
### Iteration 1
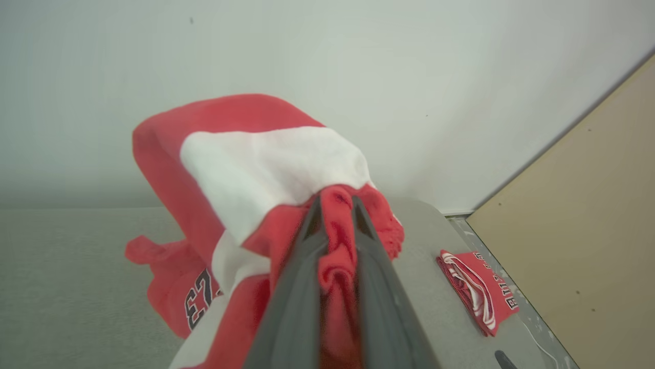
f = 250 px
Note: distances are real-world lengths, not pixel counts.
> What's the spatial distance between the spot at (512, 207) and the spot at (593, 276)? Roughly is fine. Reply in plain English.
The distance is about 42 centimetres.

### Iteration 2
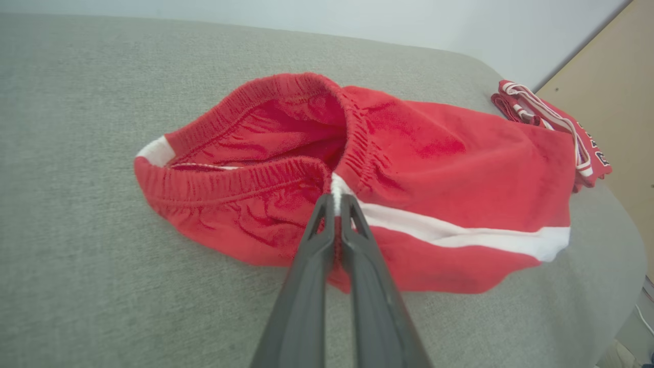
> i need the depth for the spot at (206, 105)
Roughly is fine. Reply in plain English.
The depth is 18 centimetres.
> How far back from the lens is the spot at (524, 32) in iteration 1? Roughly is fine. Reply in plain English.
Roughly 59 centimetres.
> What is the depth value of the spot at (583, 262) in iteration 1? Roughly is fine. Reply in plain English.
That's 101 centimetres.
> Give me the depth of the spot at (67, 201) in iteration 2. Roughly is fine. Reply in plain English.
Looks like 12 centimetres.
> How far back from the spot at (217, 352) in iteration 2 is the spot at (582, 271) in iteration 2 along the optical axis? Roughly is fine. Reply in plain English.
About 13 centimetres.
